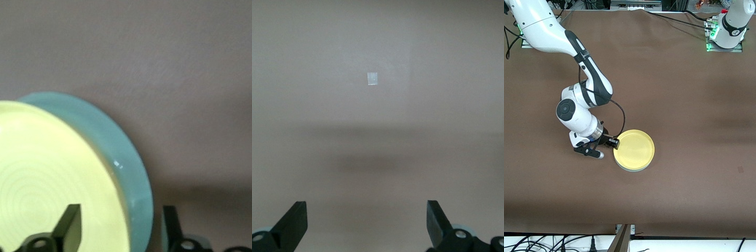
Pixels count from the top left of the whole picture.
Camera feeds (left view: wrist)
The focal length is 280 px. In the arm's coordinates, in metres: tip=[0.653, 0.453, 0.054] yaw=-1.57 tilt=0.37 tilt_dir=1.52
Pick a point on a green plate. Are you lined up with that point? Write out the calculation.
Green plate: pixel (118, 154)
Going straight down, the gripper lands at: (152, 191)
Error right in the picture ≈ -0.025 m
Error up in the picture ≈ 0.028 m
Picture right, in the arm's axes = (cos(yaw), sin(yaw)) = (cos(-1.57), sin(-1.57)) = (0.001, -1.000)
Picture up, in the arm's axes = (-sin(yaw), cos(yaw)) = (1.000, 0.001)
Move = error right × picture right + error up × picture up = -0.025 × (0.001, -1.000) + 0.028 × (1.000, 0.001) = (0.028, 0.025) m
Target = tip + move = (0.653, 0.453) + (0.028, 0.025) = (0.681, 0.478) m
Distance to move = √(0.028² + 0.025²) = 0.038 m
Lined up (within 0.02 m)? 0.038 ≥ 0.02, so no
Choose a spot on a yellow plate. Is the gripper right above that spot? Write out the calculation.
Yellow plate: pixel (16, 183)
Going straight down, the gripper lands at: (152, 191)
Error right in the picture ≈ -0.120 m
Error up in the picture ≈ -0.003 m
Picture right, in the arm's axes = (cos(yaw), sin(yaw)) = (cos(-1.57), sin(-1.57)) = (0.001, -1.000)
Picture up, in the arm's axes = (-sin(yaw), cos(yaw)) = (1.000, 0.001)
Move = error right × picture right + error up × picture up = -0.120 × (0.001, -1.000) + (-0.003) × (1.000, 0.001) = (-0.003, 0.120) m
Target = tip + move = (0.653, 0.453) + (-0.003, 0.120) = (0.650, 0.573) m
Distance to move = √((-0.003)² + 0.120²) = 0.120 m
Lined up (within 0.02 m)? 0.120 ≥ 0.02, so no
